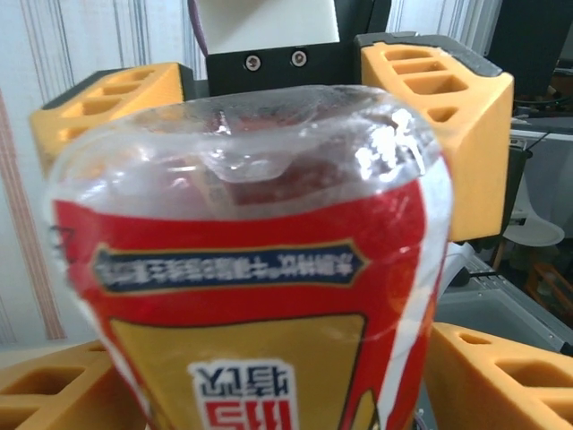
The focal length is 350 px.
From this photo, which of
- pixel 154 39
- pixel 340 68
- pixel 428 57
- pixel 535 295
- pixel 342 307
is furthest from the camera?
pixel 535 295

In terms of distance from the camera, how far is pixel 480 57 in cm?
8.2

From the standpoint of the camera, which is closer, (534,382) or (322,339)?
(322,339)

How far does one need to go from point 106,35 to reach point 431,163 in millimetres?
605

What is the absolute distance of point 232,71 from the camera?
12.1 centimetres

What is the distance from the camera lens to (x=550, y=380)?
6.7 cm

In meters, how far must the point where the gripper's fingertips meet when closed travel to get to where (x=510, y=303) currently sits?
0.919

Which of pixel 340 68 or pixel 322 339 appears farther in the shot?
pixel 340 68

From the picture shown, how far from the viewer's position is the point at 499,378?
0.205 ft

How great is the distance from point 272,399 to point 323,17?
12.4cm

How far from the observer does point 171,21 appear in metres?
0.522

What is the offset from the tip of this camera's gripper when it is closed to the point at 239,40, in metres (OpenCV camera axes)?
(-0.016, -0.096, 0.031)

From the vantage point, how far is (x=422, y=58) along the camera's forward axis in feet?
0.276

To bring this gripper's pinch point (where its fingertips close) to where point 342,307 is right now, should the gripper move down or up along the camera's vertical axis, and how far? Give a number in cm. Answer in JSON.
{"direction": "up", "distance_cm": 2.3}

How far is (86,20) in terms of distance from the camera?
1.644 feet

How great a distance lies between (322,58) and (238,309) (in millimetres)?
101

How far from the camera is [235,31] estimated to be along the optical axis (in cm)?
12.4

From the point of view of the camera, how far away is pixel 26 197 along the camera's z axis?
1.905 ft

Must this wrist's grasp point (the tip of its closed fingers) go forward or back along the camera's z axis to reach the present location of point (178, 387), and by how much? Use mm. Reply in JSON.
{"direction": "back", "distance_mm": 45}

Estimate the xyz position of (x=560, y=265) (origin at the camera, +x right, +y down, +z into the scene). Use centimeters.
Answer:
(160.0, 30.5, 199.3)

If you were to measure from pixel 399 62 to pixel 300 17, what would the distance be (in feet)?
0.184

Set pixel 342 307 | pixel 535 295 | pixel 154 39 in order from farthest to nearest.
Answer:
1. pixel 535 295
2. pixel 154 39
3. pixel 342 307

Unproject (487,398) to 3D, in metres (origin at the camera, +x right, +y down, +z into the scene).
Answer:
(0.037, 0.033, 0.062)

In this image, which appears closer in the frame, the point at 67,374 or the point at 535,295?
the point at 67,374

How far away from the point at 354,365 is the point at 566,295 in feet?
7.299

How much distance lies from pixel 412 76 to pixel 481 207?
0.031m

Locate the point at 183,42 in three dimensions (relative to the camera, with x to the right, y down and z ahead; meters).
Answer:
(-0.153, -0.263, 0.537)
